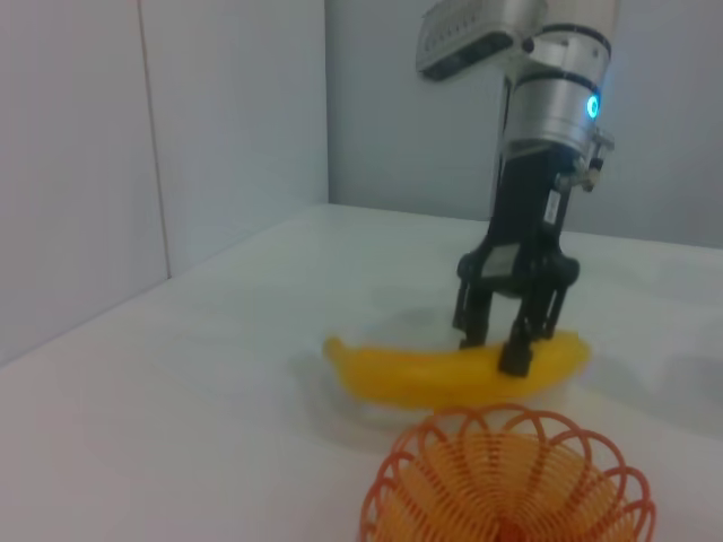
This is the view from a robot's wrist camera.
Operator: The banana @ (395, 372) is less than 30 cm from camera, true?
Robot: no
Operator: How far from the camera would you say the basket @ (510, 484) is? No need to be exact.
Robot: 38 cm
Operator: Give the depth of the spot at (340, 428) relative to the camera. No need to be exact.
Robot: 49 cm
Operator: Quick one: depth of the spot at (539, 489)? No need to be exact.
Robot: 38 cm
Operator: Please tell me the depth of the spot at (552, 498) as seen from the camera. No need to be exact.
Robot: 37 cm
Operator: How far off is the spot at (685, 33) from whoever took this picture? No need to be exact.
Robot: 86 cm
